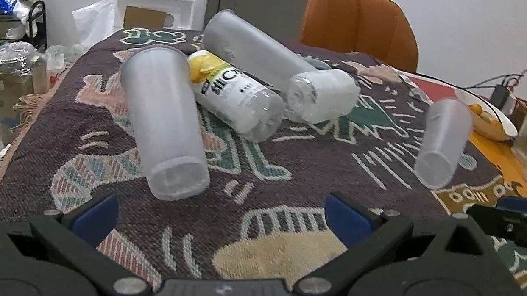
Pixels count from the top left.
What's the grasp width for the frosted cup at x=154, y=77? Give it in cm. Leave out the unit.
6.0
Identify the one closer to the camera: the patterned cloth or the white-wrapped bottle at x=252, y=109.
patterned cloth
